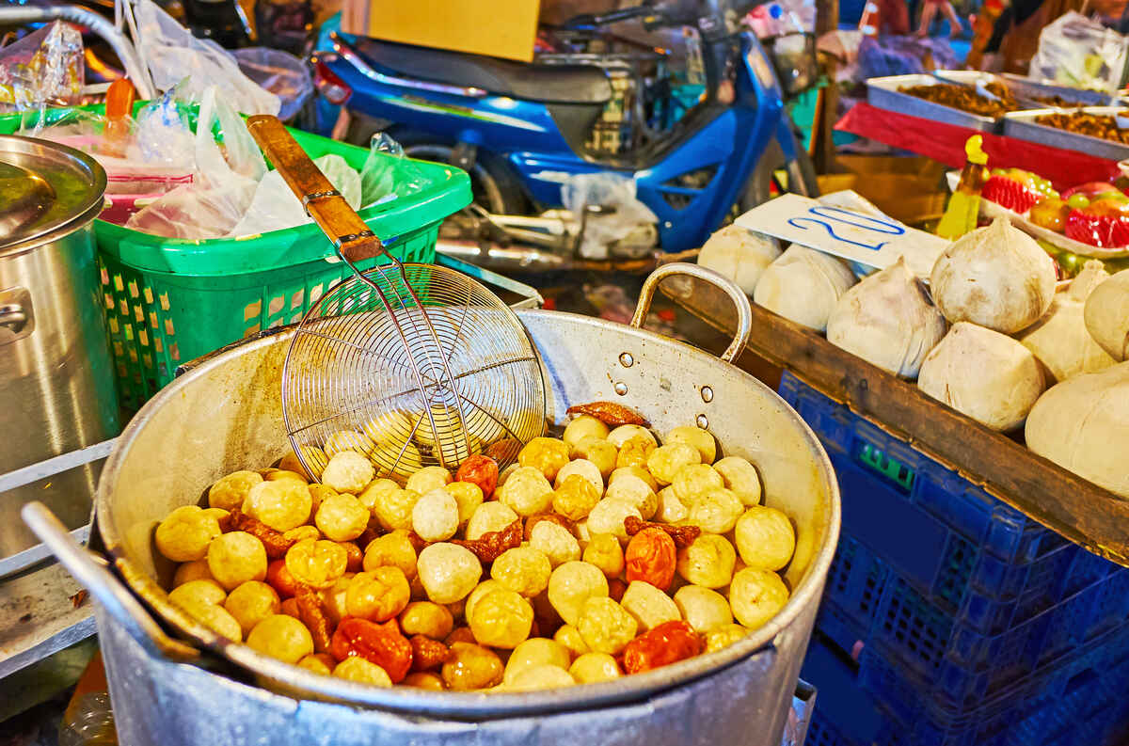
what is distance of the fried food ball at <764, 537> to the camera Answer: around 69.1 cm
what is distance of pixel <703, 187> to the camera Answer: around 196.4 cm
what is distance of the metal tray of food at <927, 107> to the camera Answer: around 182.5 cm
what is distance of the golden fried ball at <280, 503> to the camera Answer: around 70.1 cm
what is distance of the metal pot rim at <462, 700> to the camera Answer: around 48.3 cm
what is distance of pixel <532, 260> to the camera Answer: around 188.8 cm
